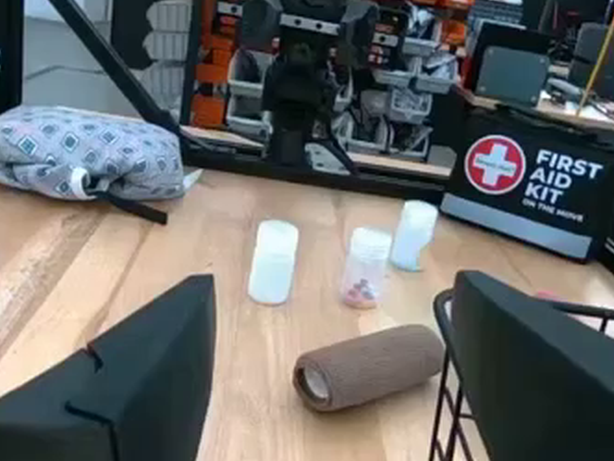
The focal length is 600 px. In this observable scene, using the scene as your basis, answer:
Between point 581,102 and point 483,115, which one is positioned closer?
point 483,115

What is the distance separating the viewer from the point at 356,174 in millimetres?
765

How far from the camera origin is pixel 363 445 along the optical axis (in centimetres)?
35.4

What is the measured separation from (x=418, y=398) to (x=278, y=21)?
335 mm

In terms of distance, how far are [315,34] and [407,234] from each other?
0.678 ft

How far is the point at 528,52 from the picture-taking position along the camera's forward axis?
2143mm

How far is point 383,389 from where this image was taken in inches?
14.99

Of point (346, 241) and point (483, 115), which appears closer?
point (346, 241)

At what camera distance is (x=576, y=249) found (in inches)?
26.16

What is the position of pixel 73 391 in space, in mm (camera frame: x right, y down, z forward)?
(-25, 17, 63)

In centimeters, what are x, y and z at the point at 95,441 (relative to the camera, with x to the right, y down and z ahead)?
(-1.9, 1.9, 5.5)

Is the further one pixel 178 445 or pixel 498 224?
pixel 498 224

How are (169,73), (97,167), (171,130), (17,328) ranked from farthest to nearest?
(169,73) → (171,130) → (97,167) → (17,328)

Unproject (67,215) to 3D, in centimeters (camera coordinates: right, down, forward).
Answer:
(-22.7, -1.4, 55.5)

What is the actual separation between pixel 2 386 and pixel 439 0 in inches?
84.06

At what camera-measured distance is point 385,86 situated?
226.7cm

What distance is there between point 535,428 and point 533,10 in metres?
5.239

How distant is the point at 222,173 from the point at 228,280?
269 mm

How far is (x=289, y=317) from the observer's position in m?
0.468

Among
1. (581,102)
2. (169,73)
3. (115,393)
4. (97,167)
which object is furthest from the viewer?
(169,73)

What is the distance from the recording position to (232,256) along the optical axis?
0.542 metres

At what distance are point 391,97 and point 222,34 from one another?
851 millimetres

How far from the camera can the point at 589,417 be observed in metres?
0.070
